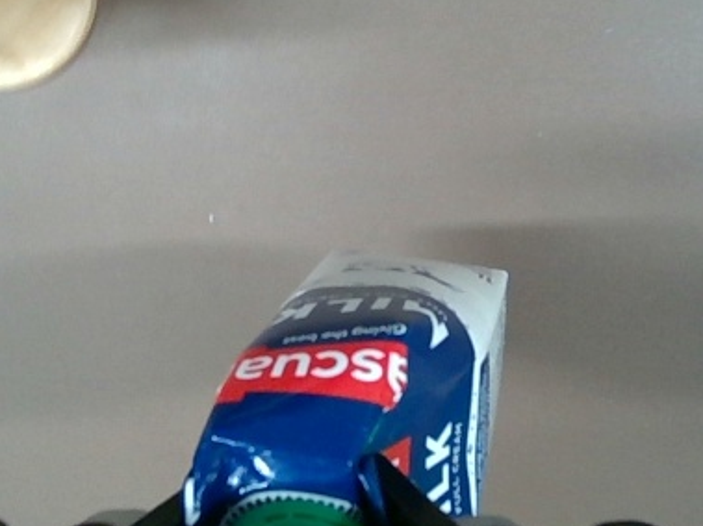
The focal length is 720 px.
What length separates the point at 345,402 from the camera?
143mm

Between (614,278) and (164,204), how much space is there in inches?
11.15

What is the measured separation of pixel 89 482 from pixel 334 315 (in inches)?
15.35

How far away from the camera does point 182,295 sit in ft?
1.521

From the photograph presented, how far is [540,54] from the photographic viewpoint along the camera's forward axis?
0.414 meters

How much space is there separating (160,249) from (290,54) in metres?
0.147

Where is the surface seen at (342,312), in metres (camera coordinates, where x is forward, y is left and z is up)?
(0.181, 0.002, -0.012)

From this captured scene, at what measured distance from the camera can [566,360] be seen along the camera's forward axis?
0.454m

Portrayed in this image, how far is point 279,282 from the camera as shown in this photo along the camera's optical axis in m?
0.457

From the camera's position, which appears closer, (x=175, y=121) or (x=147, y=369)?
(x=175, y=121)

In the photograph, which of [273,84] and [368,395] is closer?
[368,395]

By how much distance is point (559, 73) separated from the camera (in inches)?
16.36

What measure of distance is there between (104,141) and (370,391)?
35.2 cm

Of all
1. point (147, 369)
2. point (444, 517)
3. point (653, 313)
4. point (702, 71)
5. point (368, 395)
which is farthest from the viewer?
point (147, 369)

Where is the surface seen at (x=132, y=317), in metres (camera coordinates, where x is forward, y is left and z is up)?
(0.470, 0.142, -0.035)

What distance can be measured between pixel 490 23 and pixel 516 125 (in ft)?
0.201

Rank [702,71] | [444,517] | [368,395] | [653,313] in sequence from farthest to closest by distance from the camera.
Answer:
[653,313], [702,71], [368,395], [444,517]

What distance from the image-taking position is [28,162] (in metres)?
0.452

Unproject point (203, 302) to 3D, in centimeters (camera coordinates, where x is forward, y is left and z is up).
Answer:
(46.4, 9.5, -2.5)

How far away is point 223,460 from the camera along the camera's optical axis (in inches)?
5.30

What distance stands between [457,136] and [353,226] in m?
0.084

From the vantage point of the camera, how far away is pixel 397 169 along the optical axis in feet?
1.429
